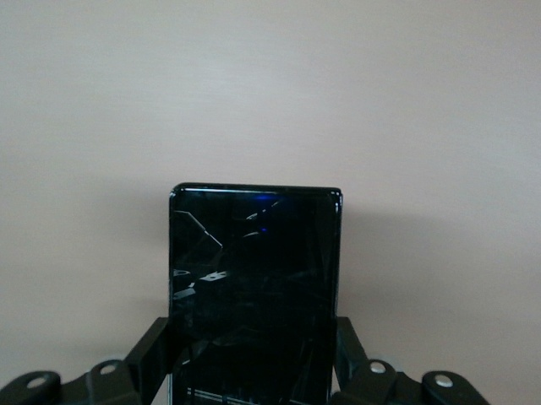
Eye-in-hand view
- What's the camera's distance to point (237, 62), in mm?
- 190 mm
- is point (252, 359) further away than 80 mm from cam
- yes
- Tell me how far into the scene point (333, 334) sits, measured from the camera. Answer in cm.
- 14.1 cm
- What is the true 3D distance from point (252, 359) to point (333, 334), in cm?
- 3.7 cm
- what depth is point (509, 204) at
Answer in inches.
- 8.3 in
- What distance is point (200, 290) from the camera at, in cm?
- 14.3 cm
